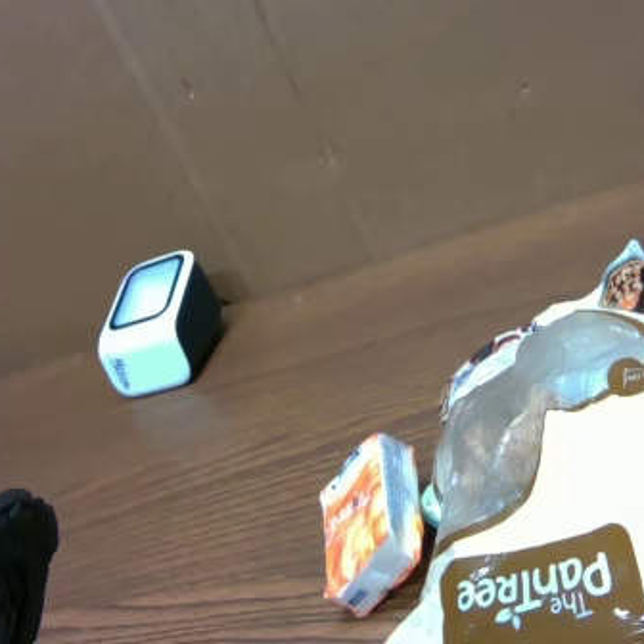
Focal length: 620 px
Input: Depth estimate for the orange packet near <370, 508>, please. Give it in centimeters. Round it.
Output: 30 centimeters
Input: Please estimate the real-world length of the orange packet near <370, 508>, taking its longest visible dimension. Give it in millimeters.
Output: 80 millimeters
